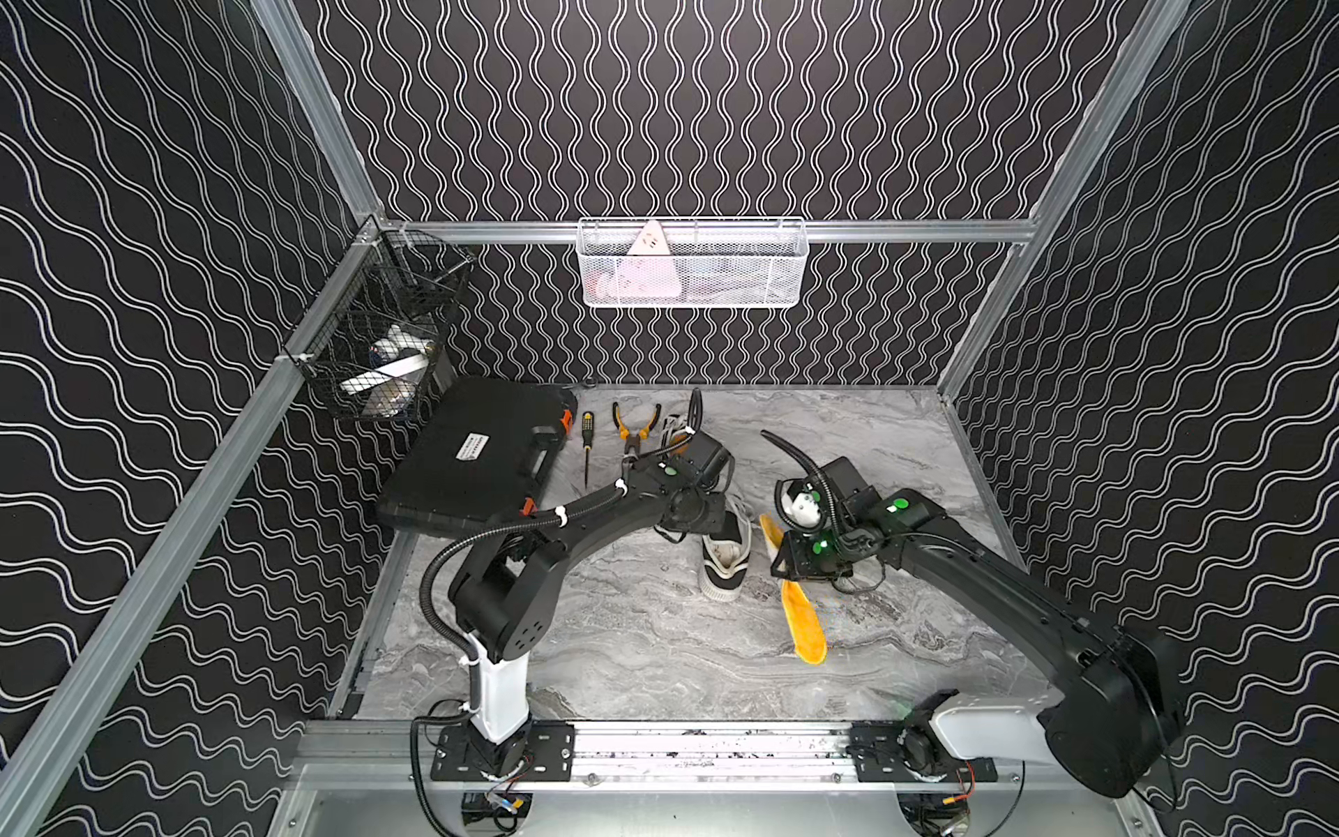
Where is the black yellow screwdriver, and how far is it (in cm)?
(588, 417), 113.5 cm
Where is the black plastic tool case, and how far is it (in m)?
(476, 463), 1.020 m
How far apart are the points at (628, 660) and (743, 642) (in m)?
0.192
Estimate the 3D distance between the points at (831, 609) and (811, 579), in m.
0.233
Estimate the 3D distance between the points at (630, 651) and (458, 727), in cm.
27.3
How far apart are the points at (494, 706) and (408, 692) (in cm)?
32.3
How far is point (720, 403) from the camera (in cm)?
120.1
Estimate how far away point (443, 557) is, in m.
0.459
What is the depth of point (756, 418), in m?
1.182
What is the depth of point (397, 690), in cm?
81.5
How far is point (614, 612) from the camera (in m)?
0.896
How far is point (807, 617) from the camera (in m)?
0.761
